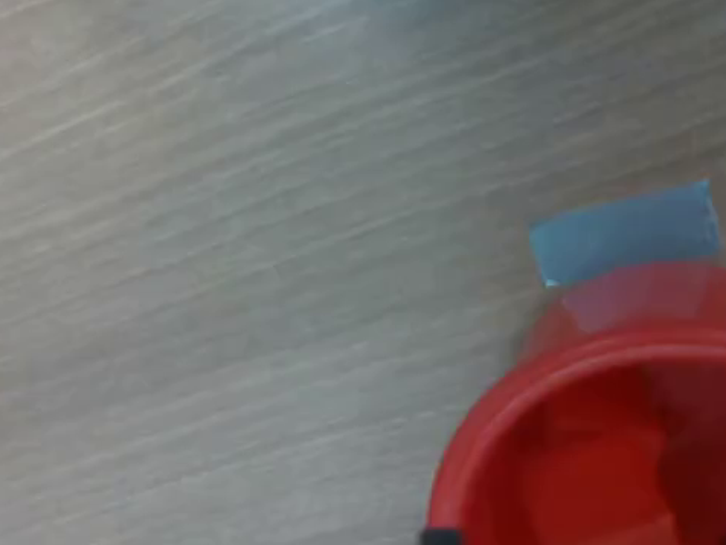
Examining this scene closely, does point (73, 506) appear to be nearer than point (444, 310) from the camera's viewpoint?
No

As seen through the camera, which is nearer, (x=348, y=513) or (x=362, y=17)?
(x=362, y=17)

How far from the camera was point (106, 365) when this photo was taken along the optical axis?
0.913ft

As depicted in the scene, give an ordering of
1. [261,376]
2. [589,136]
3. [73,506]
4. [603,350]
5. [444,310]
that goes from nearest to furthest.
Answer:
1. [603,350]
2. [589,136]
3. [444,310]
4. [261,376]
5. [73,506]

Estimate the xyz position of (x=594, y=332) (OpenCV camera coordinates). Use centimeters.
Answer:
(4.3, 1.1, 17.1)

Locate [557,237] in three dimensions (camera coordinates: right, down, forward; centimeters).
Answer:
(4.9, -0.9, 23.1)

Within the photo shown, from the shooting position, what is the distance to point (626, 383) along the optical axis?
230mm

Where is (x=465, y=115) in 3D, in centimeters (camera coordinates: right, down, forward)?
(2.5, -3.9, 22.9)

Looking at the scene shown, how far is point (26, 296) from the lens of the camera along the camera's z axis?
0.28 meters

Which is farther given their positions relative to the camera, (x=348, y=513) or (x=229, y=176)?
(x=348, y=513)

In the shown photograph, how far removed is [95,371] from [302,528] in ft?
0.25

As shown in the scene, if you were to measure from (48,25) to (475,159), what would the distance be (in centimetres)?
11.9

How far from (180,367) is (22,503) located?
7.6 cm

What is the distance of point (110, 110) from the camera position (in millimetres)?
254

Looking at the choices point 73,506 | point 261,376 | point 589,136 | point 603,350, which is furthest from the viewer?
point 73,506

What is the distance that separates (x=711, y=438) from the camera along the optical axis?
229mm

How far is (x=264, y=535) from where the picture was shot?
280 mm

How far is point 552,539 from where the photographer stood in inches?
8.51

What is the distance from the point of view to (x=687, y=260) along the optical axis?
22.4 centimetres

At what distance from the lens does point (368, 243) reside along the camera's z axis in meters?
0.24

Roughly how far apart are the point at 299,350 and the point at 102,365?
2.42 inches

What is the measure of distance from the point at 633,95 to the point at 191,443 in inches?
6.24

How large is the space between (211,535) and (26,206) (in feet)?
0.36
